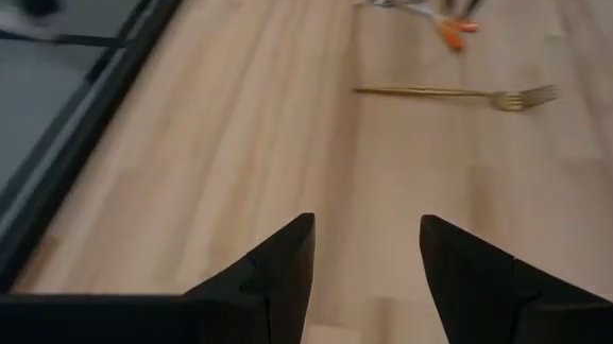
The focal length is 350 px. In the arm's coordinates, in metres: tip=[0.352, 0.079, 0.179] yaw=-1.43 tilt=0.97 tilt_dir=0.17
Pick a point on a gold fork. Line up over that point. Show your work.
Gold fork: pixel (508, 101)
Spot straight below the gripper: (368, 342)
Gap right in the image ≈ 0.166 m
Gap up in the image ≈ 0.239 m
Image right, in the arm's axes = (cos(yaw), sin(yaw)) = (cos(-1.43), sin(-1.43)) = (0.140, -0.990)
Image up, in the arm's axes = (-sin(yaw), cos(yaw)) = (0.990, 0.140)
Move = gap right * image right + gap up * image up = 0.166 * (0.140, -0.990) + 0.239 * (0.990, 0.140) = (0.260, -0.131) m
New position = tip + move = (0.352, 0.079) + (0.260, -0.131) = (0.612, -0.052) m
Distance to move = sqrt(0.260^2 + (-0.131)^2) = 0.291 m
Lined up already (within 0.02 m)? 0.291 >= 0.02, so no
